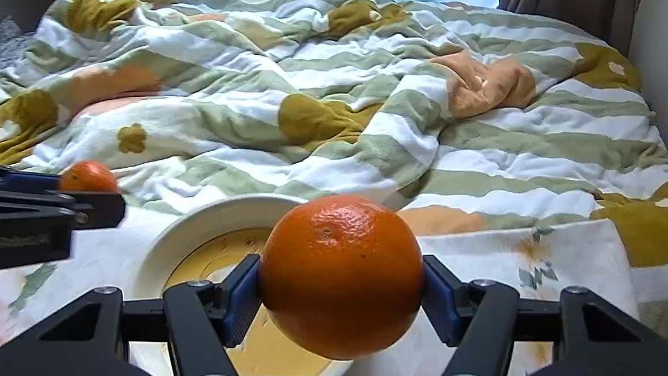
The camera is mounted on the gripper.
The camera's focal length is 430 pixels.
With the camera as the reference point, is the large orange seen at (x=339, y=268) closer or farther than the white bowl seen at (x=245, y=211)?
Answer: Closer.
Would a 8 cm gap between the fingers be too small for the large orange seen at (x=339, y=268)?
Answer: No.
